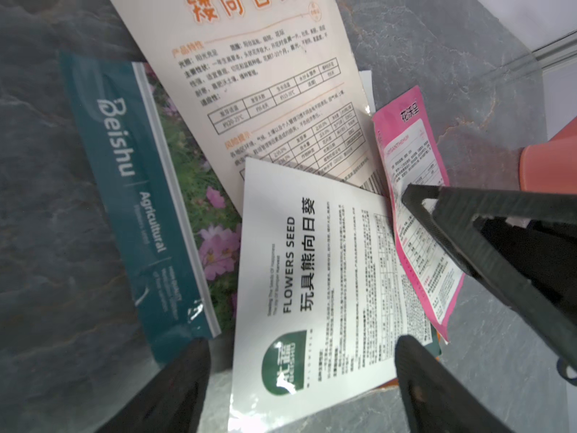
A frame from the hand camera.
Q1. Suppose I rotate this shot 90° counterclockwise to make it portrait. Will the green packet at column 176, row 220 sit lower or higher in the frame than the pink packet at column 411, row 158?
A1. lower

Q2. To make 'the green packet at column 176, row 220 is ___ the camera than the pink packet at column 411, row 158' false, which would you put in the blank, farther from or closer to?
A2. farther from

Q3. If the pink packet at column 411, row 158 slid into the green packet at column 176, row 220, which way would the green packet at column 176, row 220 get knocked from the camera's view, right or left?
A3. left

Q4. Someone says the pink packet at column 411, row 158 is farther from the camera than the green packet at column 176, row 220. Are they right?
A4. yes

